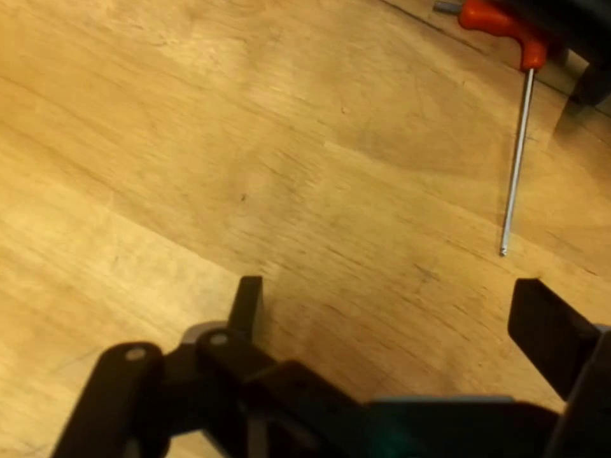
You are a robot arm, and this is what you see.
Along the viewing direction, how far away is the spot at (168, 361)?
Roughly 4.4 in.
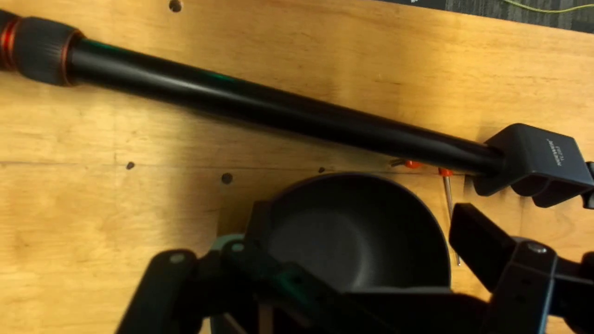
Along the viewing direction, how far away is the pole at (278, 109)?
Roughly 9.1 in.
